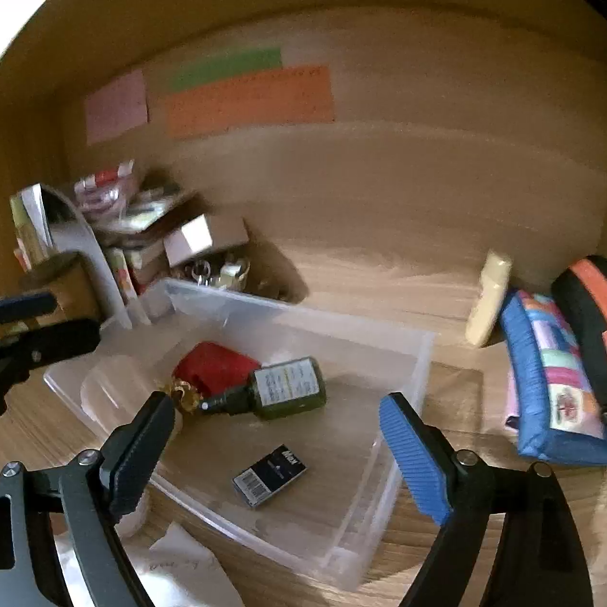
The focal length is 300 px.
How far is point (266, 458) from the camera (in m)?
0.19
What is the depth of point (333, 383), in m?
0.26
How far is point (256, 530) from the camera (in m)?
0.16
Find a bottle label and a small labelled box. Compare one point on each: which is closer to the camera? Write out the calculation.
Bottle label: pixel (292, 380), depth: about 20.8 cm
Small labelled box: pixel (204, 235), depth: about 29.3 cm
Depths: 20.8 < 29.3
Closer to the camera: bottle label
